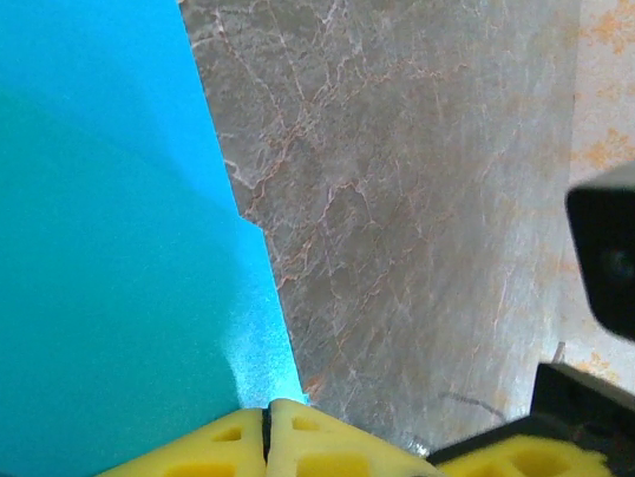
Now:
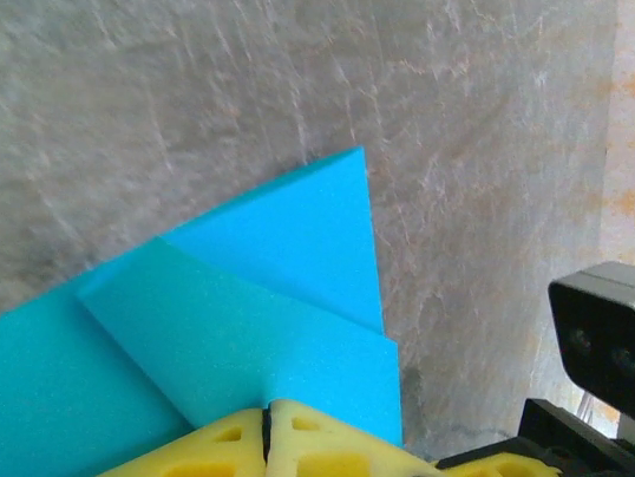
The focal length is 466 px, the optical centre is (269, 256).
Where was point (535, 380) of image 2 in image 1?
[500, 332]
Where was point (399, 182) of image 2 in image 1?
[282, 3]
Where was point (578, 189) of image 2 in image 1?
[546, 128]
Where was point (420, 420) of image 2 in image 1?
[340, 357]
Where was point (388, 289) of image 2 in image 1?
[271, 157]
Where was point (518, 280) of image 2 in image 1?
[476, 208]
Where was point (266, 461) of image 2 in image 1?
on the gripper
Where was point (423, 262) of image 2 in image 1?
[332, 138]
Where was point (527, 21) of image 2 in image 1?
out of view
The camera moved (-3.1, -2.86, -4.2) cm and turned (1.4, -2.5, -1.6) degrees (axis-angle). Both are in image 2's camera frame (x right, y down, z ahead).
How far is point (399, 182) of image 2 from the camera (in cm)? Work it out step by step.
Match in image 1: (282, 3)
Lens distortion: small
Corrected for the turn = (282, 3) rotated by (-1.4, 2.5, 1.6) degrees = (309, 18)
Shift in y = 18 - 182 = -164 px
Pixels from centre = 18 - 256 = -238 px
Depth = (focal length * move down - pixels from centre * move ahead) / shift = (466 * (-2.86) - (-238) * (-4.2)) / (-164) = (-1332.76 - 999.6) / (-164) = -2332.36 / (-164) = 14.2 cm
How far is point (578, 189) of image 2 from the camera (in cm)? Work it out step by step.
Match in image 1: (546, 128)
Lens distortion: small
Corrected for the turn = (546, 128) rotated by (-1.4, 2.5, 1.6) degrees = (576, 145)
Shift in y = 145 - 189 = -44 px
Pixels from centre = 145 - 256 = -111 px
Depth = (focal length * move down - pixels from centre * move ahead) / shift = (466 * (-2.86) - (-111) * (-4.2)) / (-44) = (-1332.76 - 466.2) / (-44) = -1798.96 / (-44) = 40.9 cm
